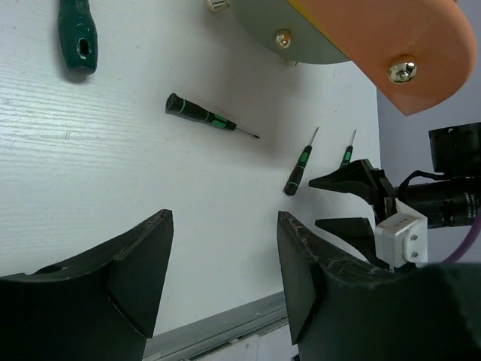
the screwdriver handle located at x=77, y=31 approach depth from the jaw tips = 17 centimeters.
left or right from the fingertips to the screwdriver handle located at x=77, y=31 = Left.
